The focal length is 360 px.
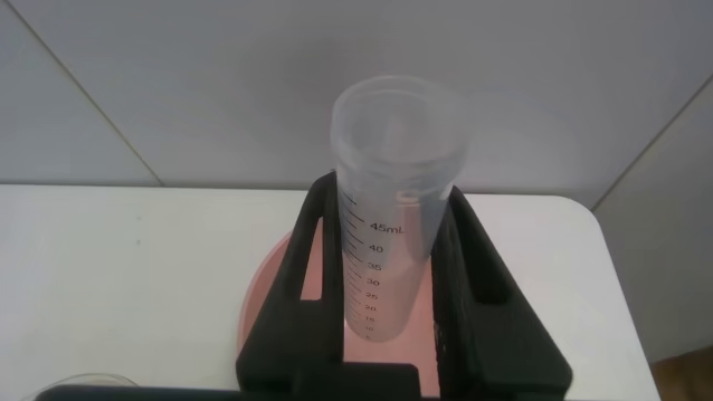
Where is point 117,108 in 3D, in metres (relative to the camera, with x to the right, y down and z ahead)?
(-0.177, -0.068, 0.267)

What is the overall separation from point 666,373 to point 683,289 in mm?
548

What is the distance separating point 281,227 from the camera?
310 mm

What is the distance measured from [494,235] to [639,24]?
0.163m

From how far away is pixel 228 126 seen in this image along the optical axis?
0.896ft

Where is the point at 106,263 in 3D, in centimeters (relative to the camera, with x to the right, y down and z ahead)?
(-21.0, 5.3, 30.1)

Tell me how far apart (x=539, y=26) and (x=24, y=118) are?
1.220 ft

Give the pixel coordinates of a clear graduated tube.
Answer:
(392, 200)

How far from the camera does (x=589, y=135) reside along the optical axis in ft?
0.826

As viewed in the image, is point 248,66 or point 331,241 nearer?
point 331,241

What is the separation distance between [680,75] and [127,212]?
422 millimetres

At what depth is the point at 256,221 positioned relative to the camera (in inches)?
12.39

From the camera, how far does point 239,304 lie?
27.3 centimetres

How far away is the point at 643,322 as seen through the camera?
0.571 metres

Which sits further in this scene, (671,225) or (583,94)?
(671,225)

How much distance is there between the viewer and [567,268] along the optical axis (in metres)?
0.274

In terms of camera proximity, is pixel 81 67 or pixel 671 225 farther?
pixel 671 225

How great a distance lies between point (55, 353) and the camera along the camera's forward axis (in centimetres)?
26.1
